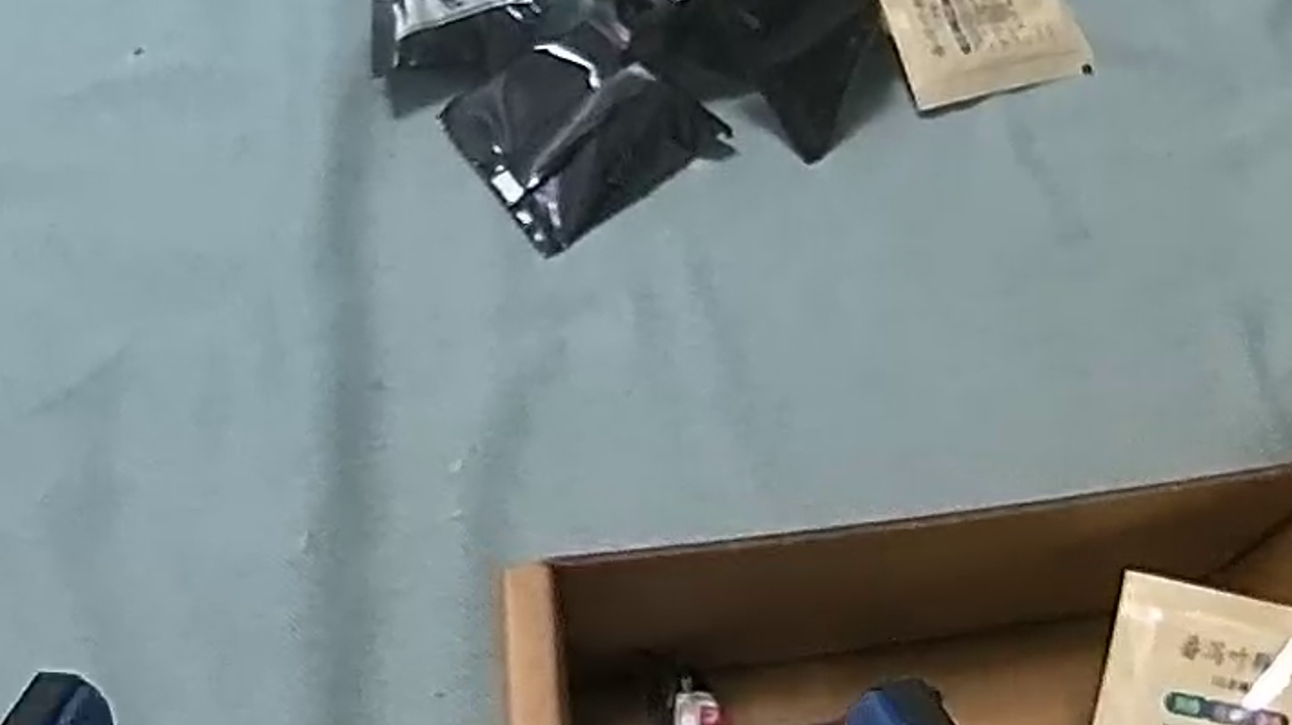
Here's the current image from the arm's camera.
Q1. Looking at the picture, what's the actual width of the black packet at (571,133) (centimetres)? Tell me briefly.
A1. The black packet at (571,133) is roughly 5.6 centimetres across.

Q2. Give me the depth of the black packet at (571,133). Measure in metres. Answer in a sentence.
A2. In this image, the depth of the black packet at (571,133) is roughly 0.299 metres.

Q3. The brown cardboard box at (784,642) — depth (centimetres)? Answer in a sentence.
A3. From where the picture was taken, the brown cardboard box at (784,642) is about 21.9 centimetres away.

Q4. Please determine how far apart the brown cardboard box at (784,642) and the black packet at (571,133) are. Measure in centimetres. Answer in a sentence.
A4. Going straight from the brown cardboard box at (784,642) to the black packet at (571,133) covers 15.0 centimetres.

